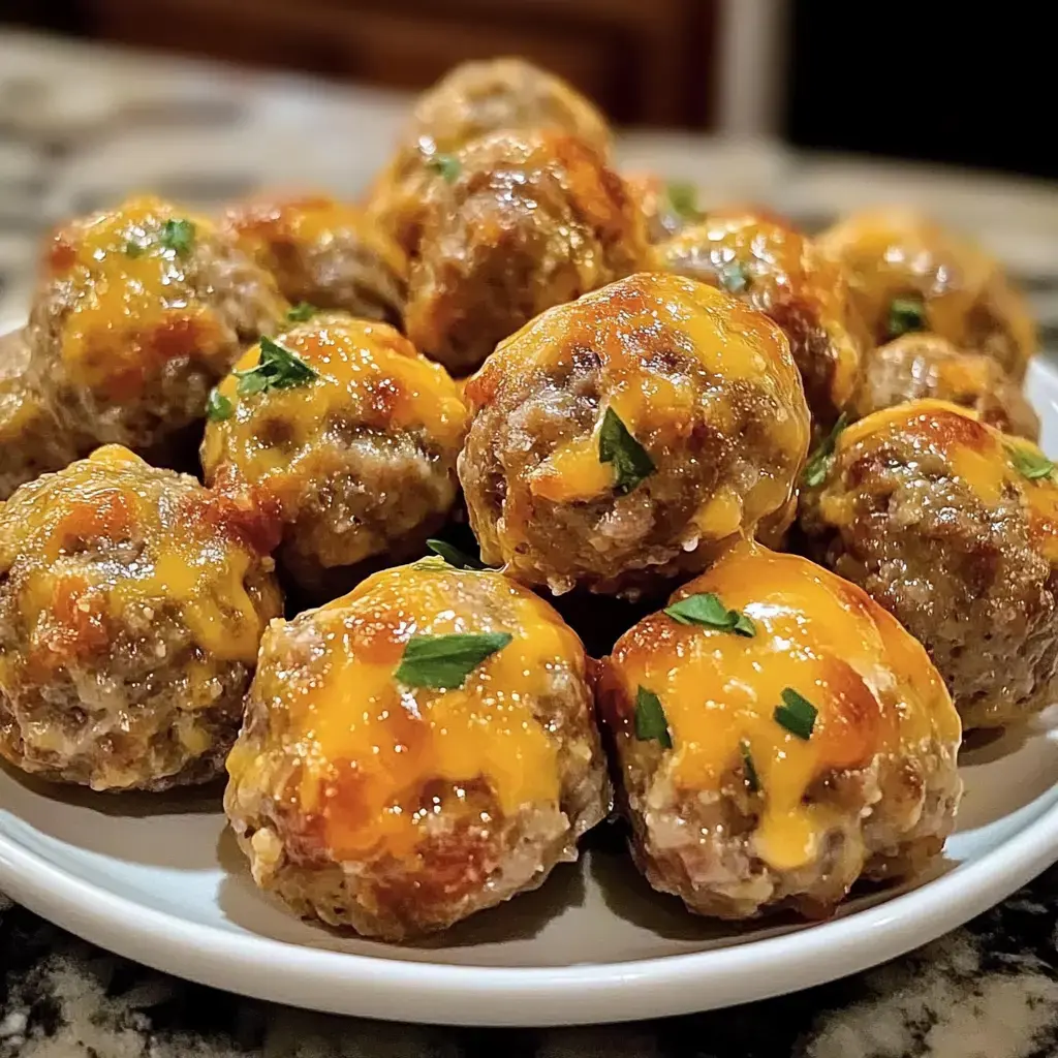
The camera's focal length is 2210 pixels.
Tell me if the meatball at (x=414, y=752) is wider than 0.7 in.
yes

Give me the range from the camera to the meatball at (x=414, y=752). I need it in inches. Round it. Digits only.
9

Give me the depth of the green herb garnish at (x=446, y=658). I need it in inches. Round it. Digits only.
9

